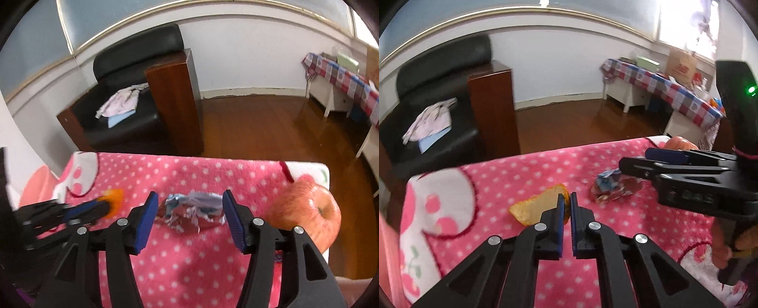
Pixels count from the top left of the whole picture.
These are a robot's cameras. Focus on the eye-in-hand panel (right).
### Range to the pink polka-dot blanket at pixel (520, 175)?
About 183 millimeters.

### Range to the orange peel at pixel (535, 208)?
About 137 millimeters.

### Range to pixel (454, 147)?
About 475 millimeters.

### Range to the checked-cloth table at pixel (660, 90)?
About 1028 millimeters.

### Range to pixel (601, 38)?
About 1214 millimeters.

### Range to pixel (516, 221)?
About 145 millimeters.

